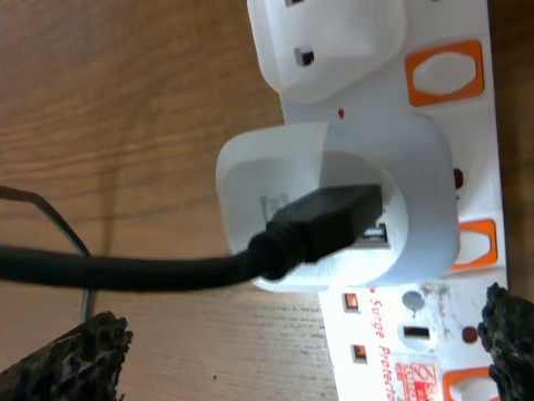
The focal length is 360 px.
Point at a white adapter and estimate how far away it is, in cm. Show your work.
Location: (327, 40)
Edge pixels: (257, 51), (399, 51)
Size in the image = 399 - 257 = 142 px
True size ~ 4.5 cm
Distance from the camera = focal length * true size / size in the image = 360 * 4.5 / 142 = 11.4 cm
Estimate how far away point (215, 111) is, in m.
0.168
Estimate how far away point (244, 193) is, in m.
0.104
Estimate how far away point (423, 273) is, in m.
0.093
